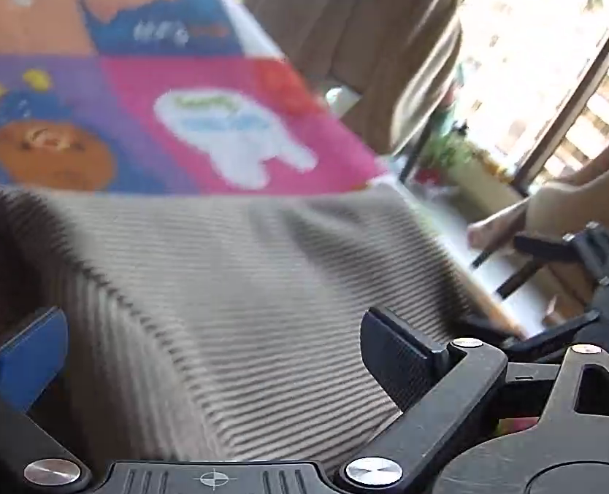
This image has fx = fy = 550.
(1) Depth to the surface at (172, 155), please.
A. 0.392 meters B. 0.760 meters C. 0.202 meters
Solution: A.
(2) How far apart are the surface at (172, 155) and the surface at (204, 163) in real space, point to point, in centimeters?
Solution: 2.7 centimeters.
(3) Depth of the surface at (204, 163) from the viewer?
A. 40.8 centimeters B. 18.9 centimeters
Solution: A.
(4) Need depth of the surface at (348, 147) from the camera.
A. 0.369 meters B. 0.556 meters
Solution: B.
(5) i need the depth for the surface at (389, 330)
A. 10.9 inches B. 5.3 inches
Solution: B.
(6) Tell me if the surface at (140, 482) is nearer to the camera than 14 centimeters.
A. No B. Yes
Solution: B.
